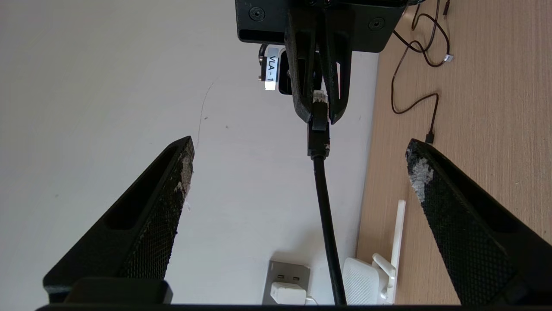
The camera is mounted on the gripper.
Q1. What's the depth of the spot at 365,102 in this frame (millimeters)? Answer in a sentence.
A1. I'd estimate 657 mm.

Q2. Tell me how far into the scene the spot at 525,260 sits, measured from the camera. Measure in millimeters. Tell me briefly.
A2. Looks like 66 mm.

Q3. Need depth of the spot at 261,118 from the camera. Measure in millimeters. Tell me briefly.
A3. Estimated at 591 mm.

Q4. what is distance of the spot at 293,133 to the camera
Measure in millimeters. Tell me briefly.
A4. About 601 mm.

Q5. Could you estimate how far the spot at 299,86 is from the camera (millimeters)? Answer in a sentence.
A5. I'd say 151 mm.

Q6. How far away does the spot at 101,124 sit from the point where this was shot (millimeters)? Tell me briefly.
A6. Approximately 531 mm.

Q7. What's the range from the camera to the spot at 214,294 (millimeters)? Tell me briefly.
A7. About 525 mm.

